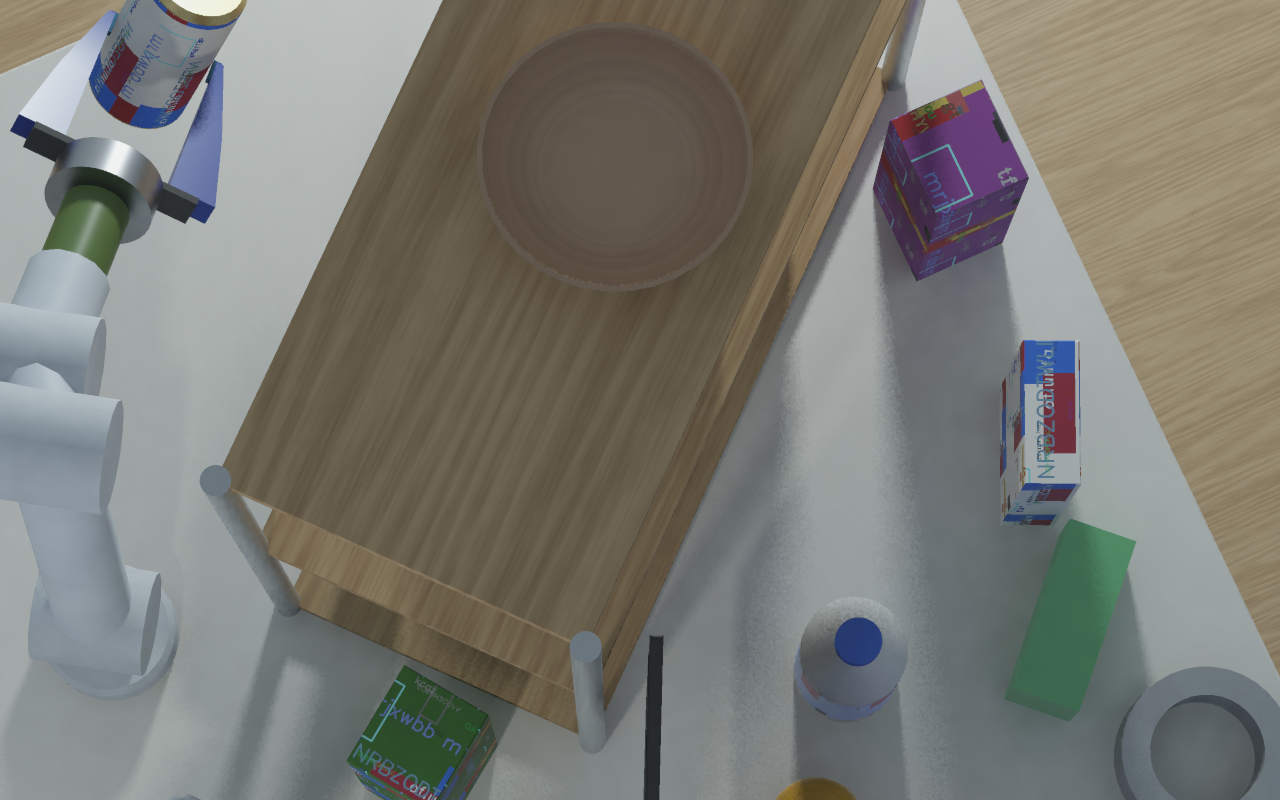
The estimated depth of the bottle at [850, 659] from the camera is 2.79 m.
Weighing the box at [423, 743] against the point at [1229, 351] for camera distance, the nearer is the box at [423, 743].
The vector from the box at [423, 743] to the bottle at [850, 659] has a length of 0.28 m.
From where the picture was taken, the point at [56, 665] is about 2.93 m away.
